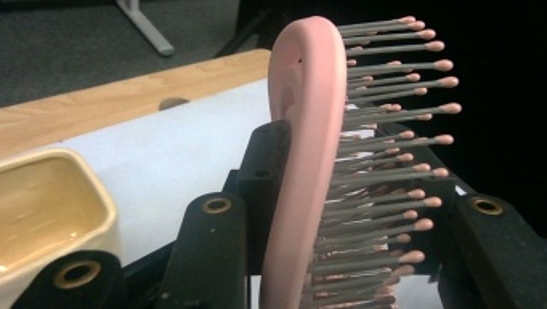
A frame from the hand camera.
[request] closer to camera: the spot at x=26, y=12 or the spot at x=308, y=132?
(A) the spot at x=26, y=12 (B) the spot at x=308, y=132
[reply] B
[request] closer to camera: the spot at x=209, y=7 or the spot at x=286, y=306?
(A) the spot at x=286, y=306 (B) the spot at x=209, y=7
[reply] A
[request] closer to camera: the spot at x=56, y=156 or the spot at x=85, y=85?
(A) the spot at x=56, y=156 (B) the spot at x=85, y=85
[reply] A
